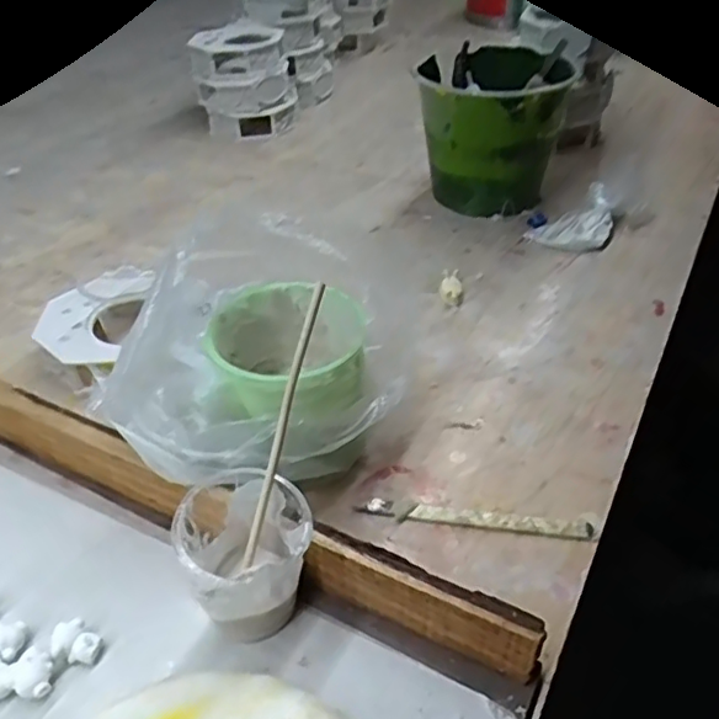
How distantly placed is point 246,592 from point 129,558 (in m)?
0.101

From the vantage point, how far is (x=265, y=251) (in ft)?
1.663

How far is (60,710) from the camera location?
0.354 m

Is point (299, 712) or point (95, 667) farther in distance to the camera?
point (95, 667)

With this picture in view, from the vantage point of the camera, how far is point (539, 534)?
43.8cm

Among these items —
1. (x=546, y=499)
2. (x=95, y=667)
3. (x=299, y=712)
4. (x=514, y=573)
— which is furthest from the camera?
(x=546, y=499)

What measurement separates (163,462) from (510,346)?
304 millimetres

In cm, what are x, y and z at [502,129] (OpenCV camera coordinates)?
(12.9, -20.7, 64.5)

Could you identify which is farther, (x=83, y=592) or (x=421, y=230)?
(x=421, y=230)

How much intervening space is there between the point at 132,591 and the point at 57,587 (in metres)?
0.044

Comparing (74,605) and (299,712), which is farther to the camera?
(74,605)

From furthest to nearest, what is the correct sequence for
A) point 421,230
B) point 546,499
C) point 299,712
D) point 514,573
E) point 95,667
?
point 421,230, point 546,499, point 514,573, point 95,667, point 299,712

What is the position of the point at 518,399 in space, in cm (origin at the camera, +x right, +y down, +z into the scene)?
(11.9, 3.0, 53.6)

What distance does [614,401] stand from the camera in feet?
1.709

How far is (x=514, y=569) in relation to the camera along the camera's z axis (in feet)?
1.376

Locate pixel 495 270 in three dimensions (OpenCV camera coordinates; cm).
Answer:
(12.5, -8.2, 65.6)

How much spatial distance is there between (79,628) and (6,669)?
37 mm

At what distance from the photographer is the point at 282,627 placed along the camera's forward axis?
1.260 ft

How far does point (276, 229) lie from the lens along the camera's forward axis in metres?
0.493

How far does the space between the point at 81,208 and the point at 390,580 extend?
1.917ft

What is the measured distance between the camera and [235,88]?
85.2 cm

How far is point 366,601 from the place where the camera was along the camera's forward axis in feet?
1.268

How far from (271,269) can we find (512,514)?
233mm
